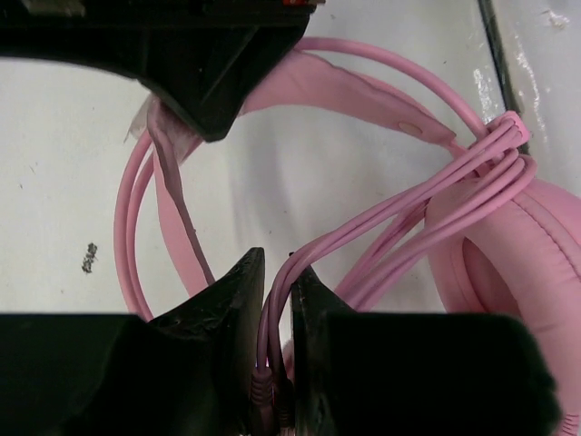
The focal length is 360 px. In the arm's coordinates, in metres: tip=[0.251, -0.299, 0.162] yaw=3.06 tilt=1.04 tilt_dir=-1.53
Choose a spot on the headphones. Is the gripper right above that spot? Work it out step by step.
Headphones: at (499, 238)
Where the gripper would land: (321, 267)
Error right in the image ≈ 0.087 m
Error up in the image ≈ 0.008 m
Image right, in the arm's axes = (cos(yaw), sin(yaw)) = (cos(3.06), sin(3.06)) = (-0.997, 0.082)
Image up, in the arm's axes = (-sin(yaw), cos(yaw)) = (-0.082, -0.997)
Move = error right × image right + error up × image up = 0.087 × (-0.997, 0.082) + 0.008 × (-0.082, -0.997) = (-0.087, -0.001) m
New position = tip + move = (0.251, -0.299) + (-0.087, -0.001) = (0.164, -0.300) m
Length of the move = √((-0.087)² + (-0.001)²) = 0.087 m
Lined up (within 0.02 m)? 0.087 ≥ 0.02, so no
